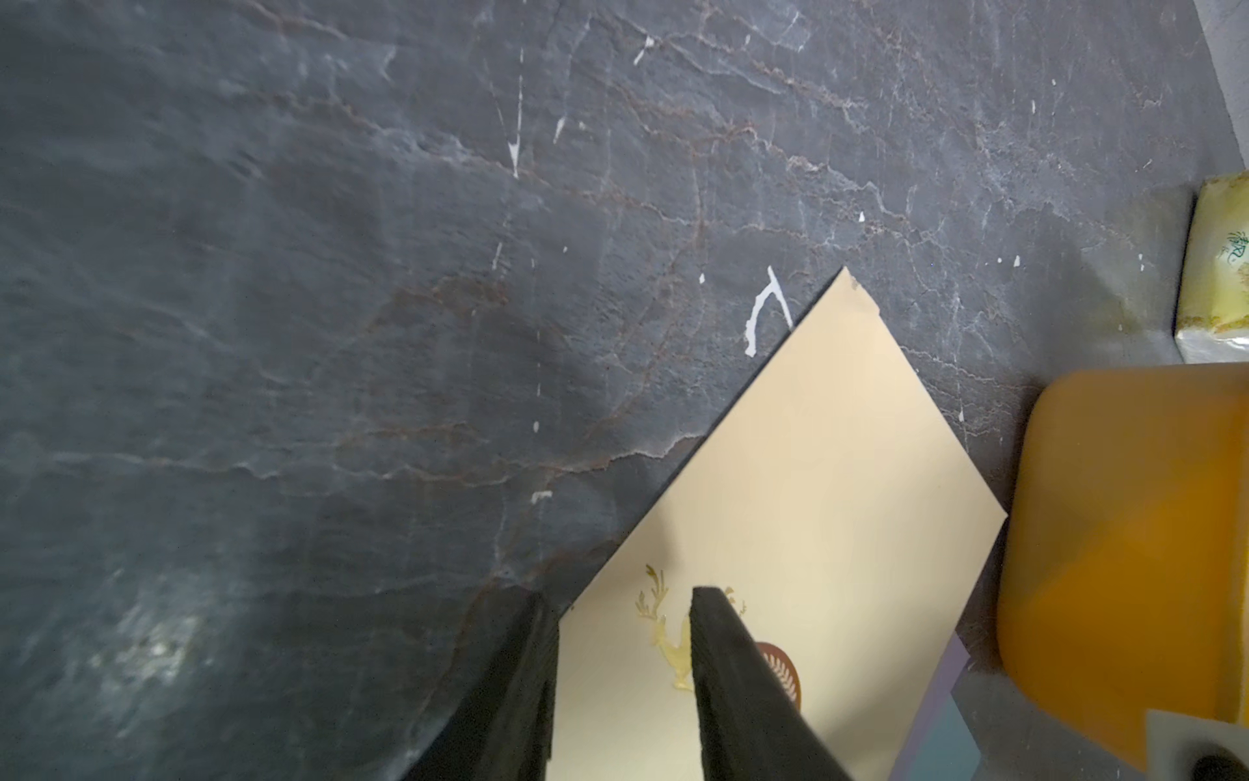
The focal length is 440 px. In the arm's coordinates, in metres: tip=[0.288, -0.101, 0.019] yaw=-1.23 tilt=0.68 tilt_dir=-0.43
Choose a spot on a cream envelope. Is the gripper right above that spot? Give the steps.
Cream envelope: at (812, 472)
Going straight down, the gripper lands at: (605, 603)
Error right in the picture ~ 0.069 m
Error up in the picture ~ 0.022 m
Picture right, in the arm's axes = (cos(yaw), sin(yaw)) = (cos(-1.23), sin(-1.23)) = (0.334, -0.942)
Picture up, in the arm's axes = (-sin(yaw), cos(yaw)) = (0.942, 0.334)
Move = error right * picture right + error up * picture up = 0.069 * (0.334, -0.942) + 0.022 * (0.942, 0.334) = (0.044, -0.058) m
New position = tip + move = (0.288, -0.101) + (0.044, -0.058) = (0.332, -0.159) m
Distance to move = sqrt(0.044**2 + (-0.058)**2) = 0.073 m
Lined up (within 0.02 m)? 0.073 >= 0.02, so no
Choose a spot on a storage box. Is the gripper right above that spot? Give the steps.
Storage box: at (1114, 541)
Going straight down, the gripper lands at: (605, 603)
Error right in the picture ~ 0.173 m
Error up in the picture ~ -0.004 m
Picture right, in the arm's axes = (cos(yaw), sin(yaw)) = (cos(-1.23), sin(-1.23)) = (0.334, -0.942)
Picture up, in the arm's axes = (-sin(yaw), cos(yaw)) = (0.942, 0.334)
Move = error right * picture right + error up * picture up = 0.173 * (0.334, -0.942) + (-0.004) * (0.942, 0.334) = (0.054, -0.164) m
New position = tip + move = (0.288, -0.101) + (0.054, -0.164) = (0.342, -0.265) m
Distance to move = sqrt(0.054**2 + (-0.164)**2) = 0.173 m
Lined up (within 0.02 m)? 0.173 >= 0.02, so no
